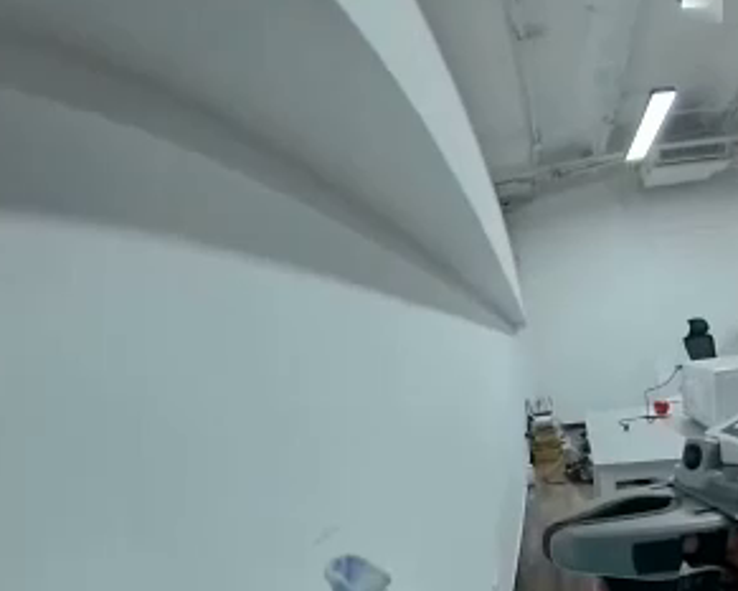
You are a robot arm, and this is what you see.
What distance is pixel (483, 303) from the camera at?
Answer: Approx. 2.01 m.
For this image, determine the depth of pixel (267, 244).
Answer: Approx. 0.38 m.
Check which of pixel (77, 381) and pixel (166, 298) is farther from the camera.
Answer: Pixel (166, 298).
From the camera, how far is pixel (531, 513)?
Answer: Approx. 2.35 m.
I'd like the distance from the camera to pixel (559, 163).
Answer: Approx. 4.12 m.
